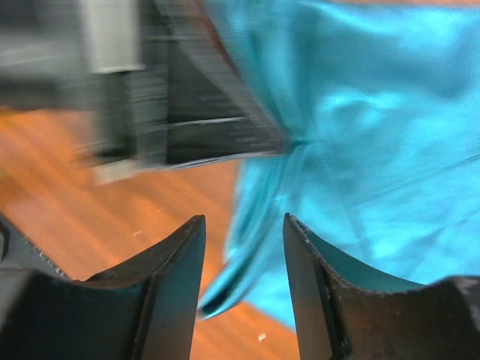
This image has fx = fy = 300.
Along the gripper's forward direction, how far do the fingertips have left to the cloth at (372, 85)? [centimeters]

The axial distance from the jaws to the cloth at (372, 85) is 5.9 cm.

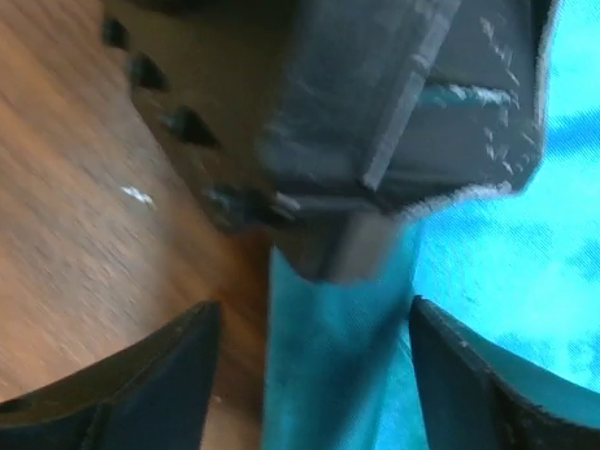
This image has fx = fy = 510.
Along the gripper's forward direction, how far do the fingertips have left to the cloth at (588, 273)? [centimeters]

The axial distance from the jaws to the cloth at (588, 273) is 1.3 cm.

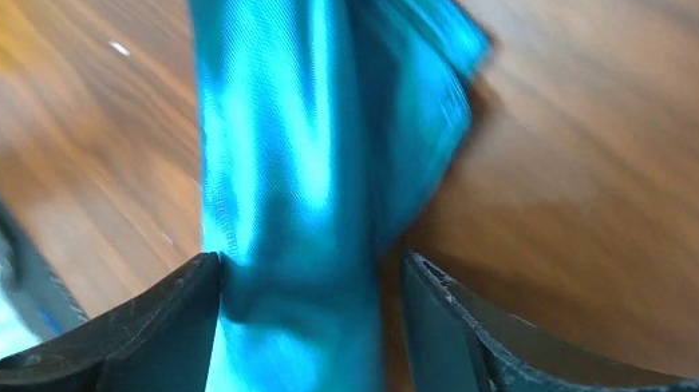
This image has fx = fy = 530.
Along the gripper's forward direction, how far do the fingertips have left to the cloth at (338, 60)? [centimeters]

The axial distance from the jaws to the cloth at (338, 60) is 2.2 cm.

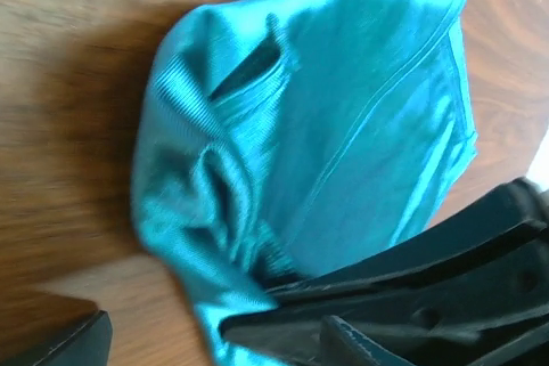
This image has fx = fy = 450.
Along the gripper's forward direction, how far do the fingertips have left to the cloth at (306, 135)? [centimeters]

The axial distance from the jaws to the cloth at (306, 135) is 8.0 cm.

